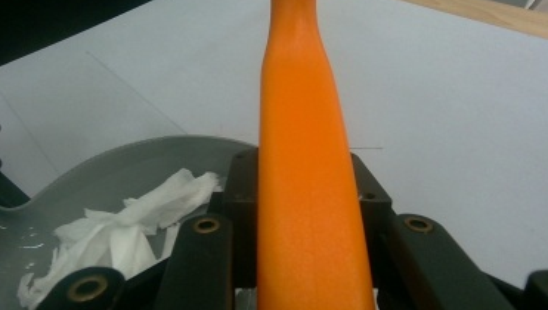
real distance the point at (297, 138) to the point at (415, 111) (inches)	8.1
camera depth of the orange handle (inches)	3.0
